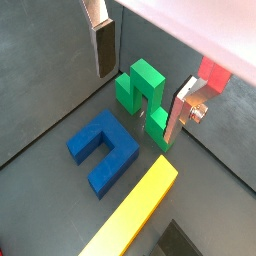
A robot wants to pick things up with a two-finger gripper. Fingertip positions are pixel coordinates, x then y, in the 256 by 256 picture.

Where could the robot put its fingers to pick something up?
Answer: [[102, 152], [123, 124]]

